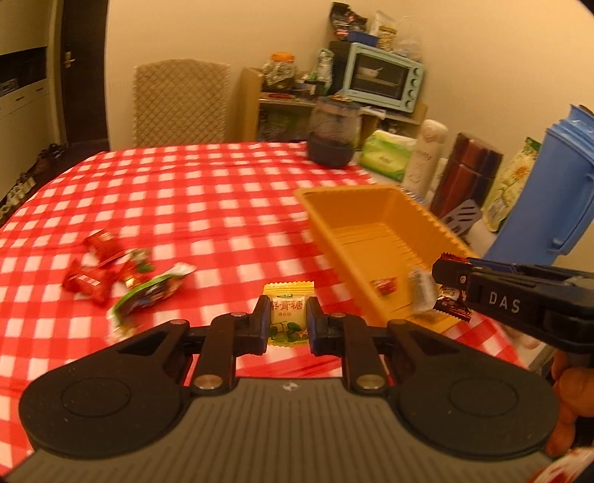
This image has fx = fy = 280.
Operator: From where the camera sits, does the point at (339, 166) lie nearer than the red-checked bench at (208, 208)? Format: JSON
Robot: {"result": false}
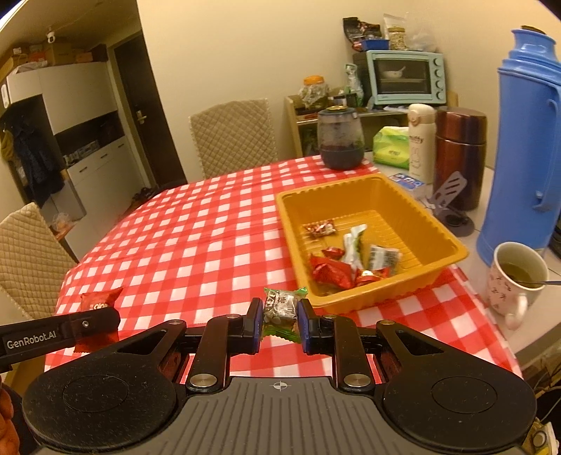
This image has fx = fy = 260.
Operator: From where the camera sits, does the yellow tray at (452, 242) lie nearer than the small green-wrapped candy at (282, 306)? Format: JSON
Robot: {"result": false}
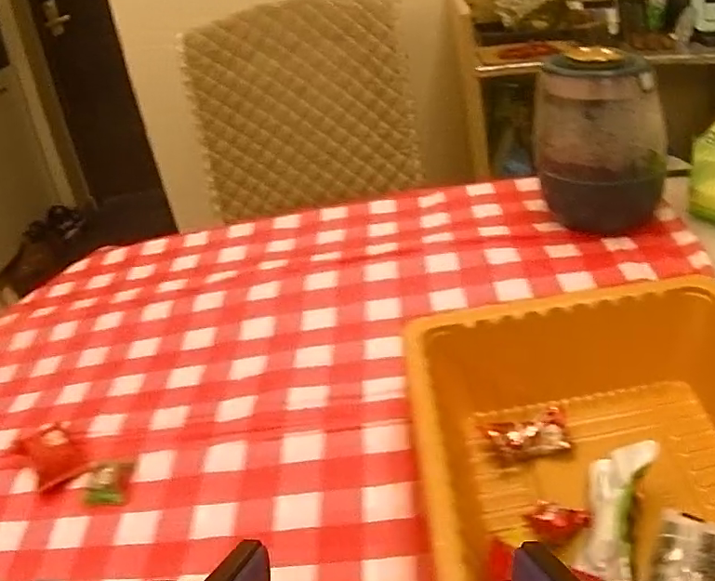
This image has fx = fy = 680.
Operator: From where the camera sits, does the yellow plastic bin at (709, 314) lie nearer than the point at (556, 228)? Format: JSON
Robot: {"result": true}
